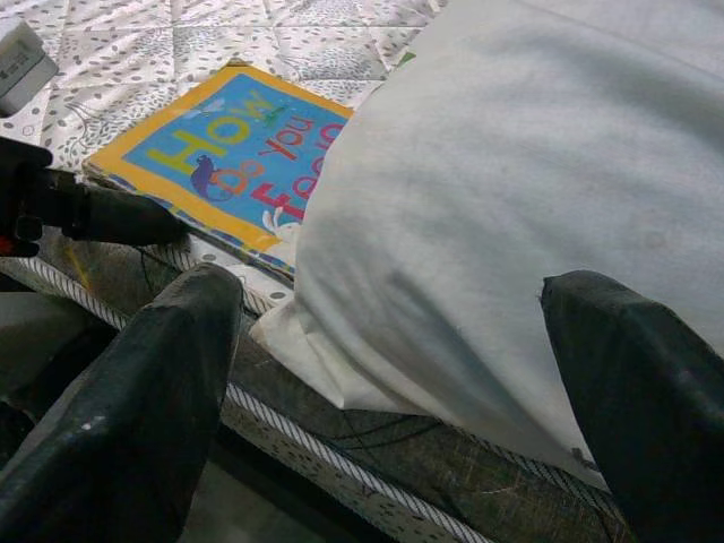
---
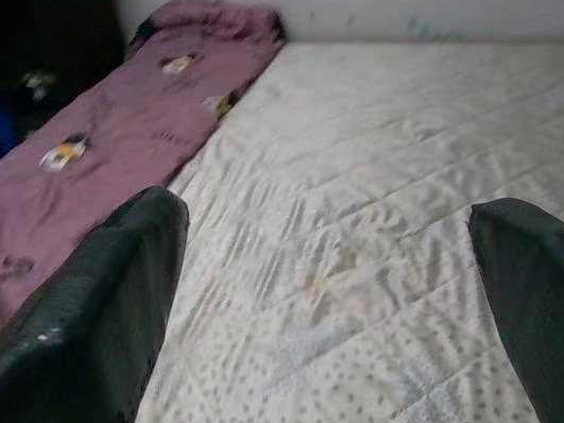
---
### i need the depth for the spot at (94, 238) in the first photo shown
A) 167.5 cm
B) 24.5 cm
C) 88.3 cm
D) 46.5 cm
B)

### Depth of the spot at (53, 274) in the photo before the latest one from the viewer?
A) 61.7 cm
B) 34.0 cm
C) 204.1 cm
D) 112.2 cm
B)

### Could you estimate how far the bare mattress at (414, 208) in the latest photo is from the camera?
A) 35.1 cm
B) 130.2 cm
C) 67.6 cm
C)

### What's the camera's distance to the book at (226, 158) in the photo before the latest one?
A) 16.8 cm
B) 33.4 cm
B)

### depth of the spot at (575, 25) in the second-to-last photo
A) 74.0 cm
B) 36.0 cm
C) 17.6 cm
C)

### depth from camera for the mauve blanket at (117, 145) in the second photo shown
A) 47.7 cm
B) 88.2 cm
B)

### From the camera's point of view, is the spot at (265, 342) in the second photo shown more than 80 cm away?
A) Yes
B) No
B)

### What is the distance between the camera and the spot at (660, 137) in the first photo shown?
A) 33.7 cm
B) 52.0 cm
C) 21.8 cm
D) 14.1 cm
D)

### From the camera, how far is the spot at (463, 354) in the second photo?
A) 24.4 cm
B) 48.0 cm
B)

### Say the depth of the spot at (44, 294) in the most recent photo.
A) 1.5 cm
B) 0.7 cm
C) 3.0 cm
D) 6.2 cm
D)

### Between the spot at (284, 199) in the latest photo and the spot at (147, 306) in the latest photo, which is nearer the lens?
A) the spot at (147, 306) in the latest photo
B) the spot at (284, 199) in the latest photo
A)

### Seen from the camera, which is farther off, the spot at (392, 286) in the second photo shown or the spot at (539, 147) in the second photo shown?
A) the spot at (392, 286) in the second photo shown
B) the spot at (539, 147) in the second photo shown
B)

